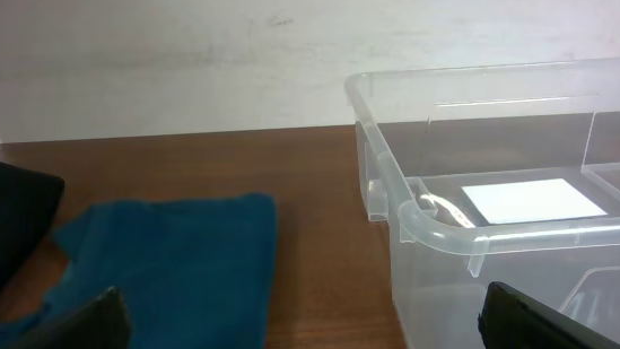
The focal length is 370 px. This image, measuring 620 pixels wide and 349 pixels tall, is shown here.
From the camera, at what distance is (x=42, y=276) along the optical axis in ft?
1.134

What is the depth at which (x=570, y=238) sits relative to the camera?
6.82 inches

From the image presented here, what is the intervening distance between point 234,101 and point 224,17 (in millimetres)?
130

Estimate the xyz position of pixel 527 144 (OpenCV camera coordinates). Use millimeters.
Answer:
(266, -37, 445)

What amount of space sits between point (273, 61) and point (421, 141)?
275mm

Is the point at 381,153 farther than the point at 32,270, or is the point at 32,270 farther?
the point at 32,270

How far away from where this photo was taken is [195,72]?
585 millimetres

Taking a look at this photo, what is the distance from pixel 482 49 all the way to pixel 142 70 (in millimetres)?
539

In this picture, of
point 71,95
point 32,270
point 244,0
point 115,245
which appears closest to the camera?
point 115,245

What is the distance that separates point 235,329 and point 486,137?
0.357m

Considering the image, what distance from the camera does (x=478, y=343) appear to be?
23.8cm

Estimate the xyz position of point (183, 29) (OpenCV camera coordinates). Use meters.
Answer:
(-0.192, -0.219, 0.552)

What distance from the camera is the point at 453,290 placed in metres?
0.205

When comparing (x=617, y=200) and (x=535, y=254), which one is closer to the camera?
(x=535, y=254)

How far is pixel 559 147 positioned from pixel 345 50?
0.323 m

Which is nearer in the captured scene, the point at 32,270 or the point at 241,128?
the point at 32,270

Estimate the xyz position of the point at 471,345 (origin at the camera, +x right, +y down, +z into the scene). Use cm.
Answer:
(10.6, 11.2, 23.9)

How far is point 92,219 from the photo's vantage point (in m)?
0.342

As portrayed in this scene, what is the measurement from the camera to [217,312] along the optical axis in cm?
25.9

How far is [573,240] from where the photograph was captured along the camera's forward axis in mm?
173

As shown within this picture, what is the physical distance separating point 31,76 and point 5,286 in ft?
1.304

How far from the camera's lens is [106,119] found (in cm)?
62.2

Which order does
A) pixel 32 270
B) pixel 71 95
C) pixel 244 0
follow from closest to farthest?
1. pixel 32 270
2. pixel 244 0
3. pixel 71 95
